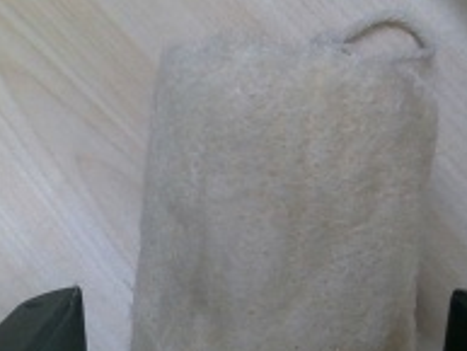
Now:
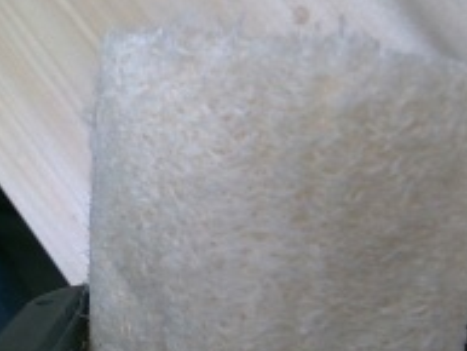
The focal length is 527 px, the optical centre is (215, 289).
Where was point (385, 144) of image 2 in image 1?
moved
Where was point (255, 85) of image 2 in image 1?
moved
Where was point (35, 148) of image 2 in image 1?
out of view
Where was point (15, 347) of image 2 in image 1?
on the gripper
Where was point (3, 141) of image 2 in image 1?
out of view
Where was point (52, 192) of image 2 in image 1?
out of view
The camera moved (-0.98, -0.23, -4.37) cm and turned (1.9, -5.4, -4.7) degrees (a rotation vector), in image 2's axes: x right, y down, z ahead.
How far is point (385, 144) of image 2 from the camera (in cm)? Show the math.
Same point in image 1: it moved, so can't triangulate
Estimated depth ≈ 6.2 cm
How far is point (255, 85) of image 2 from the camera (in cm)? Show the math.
Same point in image 1: it moved, so can't triangulate
Estimated depth ≈ 6.0 cm
